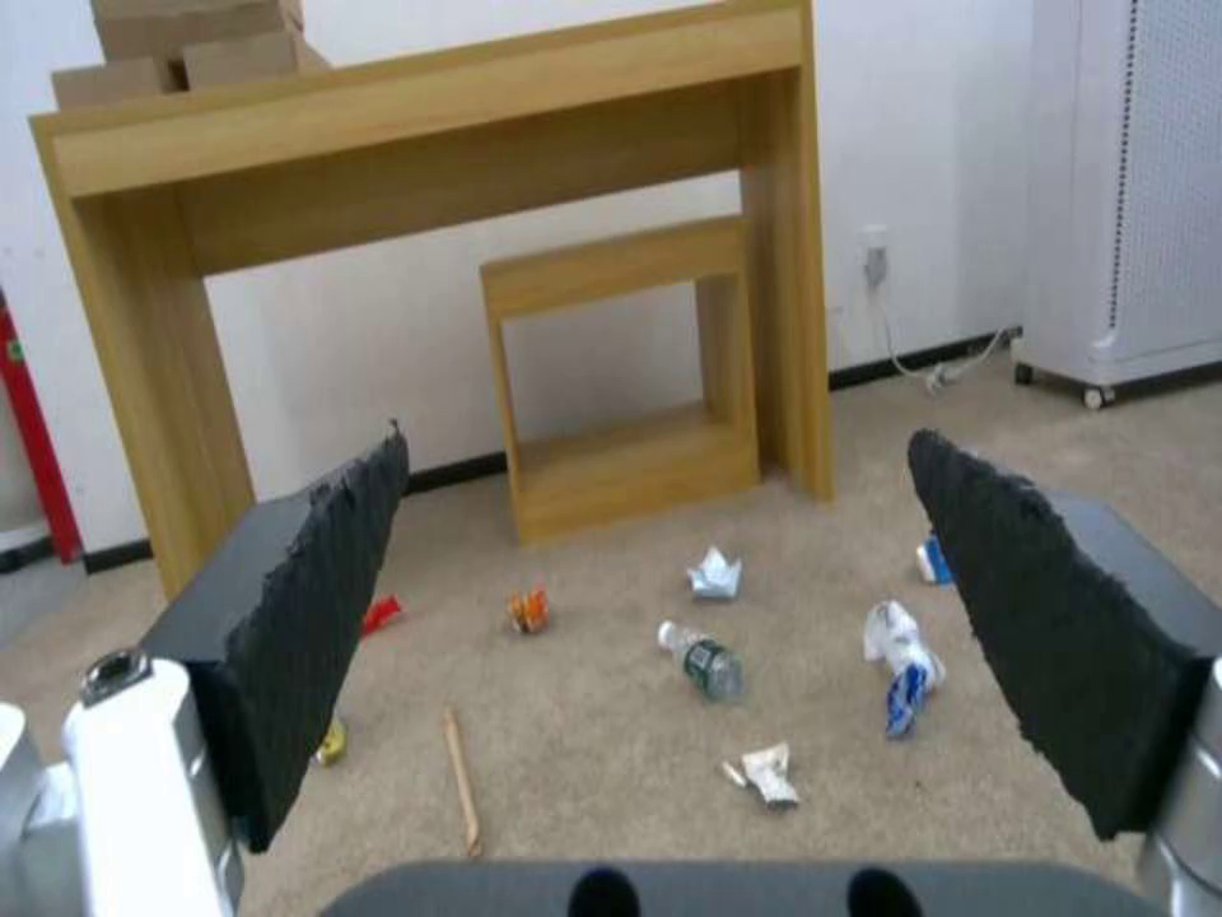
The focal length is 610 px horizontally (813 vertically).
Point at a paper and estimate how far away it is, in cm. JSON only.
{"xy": [714, 581], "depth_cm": 108.3}
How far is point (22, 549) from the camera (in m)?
1.846
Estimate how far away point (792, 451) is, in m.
1.433
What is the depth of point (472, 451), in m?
1.840
